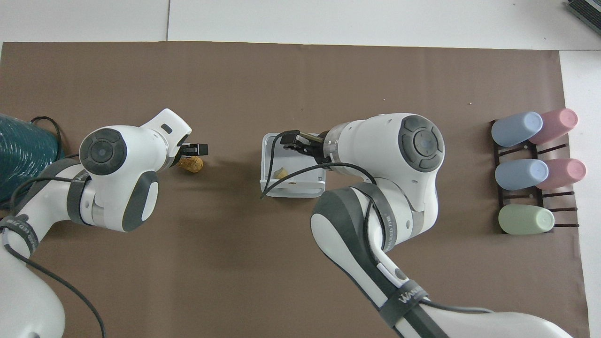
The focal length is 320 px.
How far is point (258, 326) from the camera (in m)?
0.823
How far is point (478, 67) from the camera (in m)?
0.929
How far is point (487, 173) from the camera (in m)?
0.882
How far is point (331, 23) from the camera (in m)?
0.942
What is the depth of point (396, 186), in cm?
42.3
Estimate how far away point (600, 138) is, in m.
0.895
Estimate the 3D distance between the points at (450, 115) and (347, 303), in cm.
58.2
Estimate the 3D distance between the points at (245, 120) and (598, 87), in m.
1.013
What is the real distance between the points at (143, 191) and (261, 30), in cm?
61.2
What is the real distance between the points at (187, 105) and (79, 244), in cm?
46.3
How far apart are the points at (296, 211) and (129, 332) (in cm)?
51.3
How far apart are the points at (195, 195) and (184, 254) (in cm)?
15.6
